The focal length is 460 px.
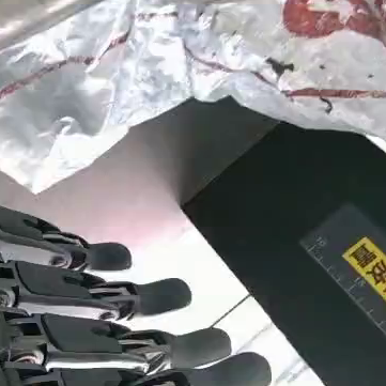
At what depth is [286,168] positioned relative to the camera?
14.78 inches

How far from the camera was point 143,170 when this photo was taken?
0.330 m

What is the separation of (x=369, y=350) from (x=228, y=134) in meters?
0.182

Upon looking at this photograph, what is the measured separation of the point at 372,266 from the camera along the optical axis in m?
0.325

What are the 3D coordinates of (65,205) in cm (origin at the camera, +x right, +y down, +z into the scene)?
(-8.5, 0.9, 30.6)

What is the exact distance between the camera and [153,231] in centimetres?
39.6

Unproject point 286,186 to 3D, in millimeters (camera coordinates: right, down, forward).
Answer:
(74, -5, 370)

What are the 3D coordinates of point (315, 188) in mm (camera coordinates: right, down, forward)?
(94, -3, 361)

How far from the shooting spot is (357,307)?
31.8cm

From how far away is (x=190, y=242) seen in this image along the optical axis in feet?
1.491

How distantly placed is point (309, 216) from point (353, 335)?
90mm

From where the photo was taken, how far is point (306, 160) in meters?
0.373

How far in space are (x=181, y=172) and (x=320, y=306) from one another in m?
0.140

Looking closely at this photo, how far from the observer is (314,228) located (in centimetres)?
35.0

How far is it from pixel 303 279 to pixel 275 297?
0.081 feet

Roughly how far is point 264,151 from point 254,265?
9.7 cm

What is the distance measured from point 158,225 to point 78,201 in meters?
0.099

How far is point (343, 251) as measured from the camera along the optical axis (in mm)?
336
